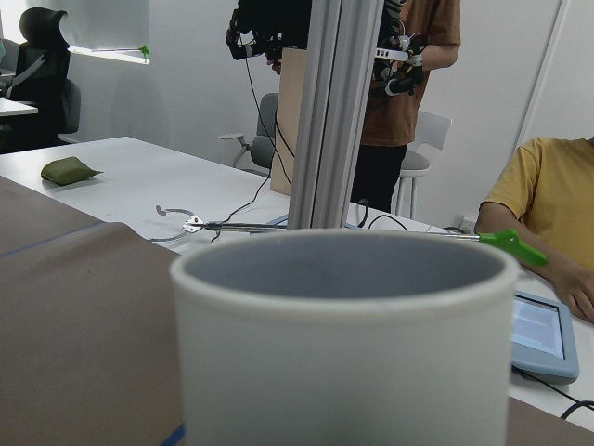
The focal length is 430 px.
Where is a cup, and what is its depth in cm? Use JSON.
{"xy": [322, 336], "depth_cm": 7.1}
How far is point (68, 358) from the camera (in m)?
0.430
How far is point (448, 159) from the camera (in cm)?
228.5
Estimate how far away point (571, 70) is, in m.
1.906
